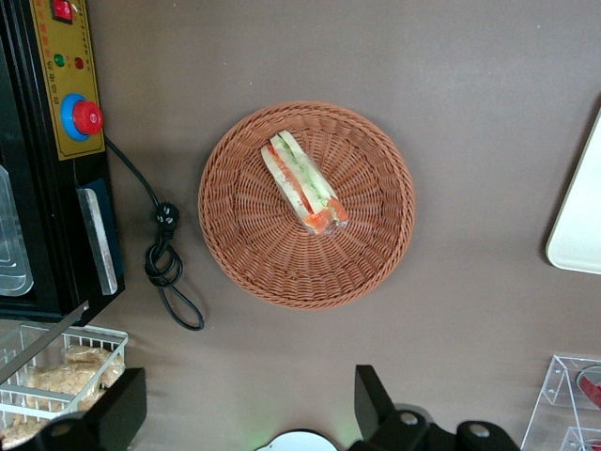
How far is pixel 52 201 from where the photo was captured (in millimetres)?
445

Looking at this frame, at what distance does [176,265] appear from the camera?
0.60 m

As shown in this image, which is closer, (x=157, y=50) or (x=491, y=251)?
(x=157, y=50)

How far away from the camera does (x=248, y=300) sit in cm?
60.8

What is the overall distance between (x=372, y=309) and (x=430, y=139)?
279mm

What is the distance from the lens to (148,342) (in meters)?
0.65

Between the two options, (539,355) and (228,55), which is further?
(539,355)

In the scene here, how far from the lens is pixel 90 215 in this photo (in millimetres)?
473

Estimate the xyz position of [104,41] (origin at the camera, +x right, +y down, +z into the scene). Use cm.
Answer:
(-27.3, -25.9, 49.9)

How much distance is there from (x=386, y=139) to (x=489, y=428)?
40.4 cm

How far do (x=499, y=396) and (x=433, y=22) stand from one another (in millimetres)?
604

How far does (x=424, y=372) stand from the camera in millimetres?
625

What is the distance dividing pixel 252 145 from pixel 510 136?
0.35 m

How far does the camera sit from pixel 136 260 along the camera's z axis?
1.971 ft

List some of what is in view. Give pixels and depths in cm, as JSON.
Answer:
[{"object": "sandwich", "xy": [302, 181], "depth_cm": 44.2}, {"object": "basket", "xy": [376, 254], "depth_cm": 53.0}]

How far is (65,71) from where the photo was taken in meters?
0.45

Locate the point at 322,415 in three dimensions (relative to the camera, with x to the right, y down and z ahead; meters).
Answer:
(0.036, 0.343, 0.671)

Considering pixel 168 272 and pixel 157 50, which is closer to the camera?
pixel 157 50
